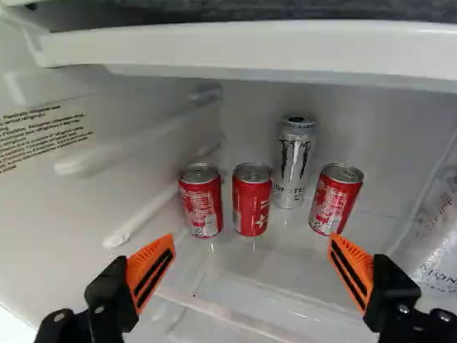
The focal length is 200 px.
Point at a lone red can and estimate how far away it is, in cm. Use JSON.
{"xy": [335, 202], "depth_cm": 27.4}
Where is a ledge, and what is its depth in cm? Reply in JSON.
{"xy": [250, 50], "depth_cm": 8.2}
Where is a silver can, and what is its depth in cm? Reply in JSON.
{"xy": [292, 163], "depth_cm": 30.8}
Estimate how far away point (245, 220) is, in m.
0.29
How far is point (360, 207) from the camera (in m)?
0.38
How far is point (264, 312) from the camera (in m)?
0.40
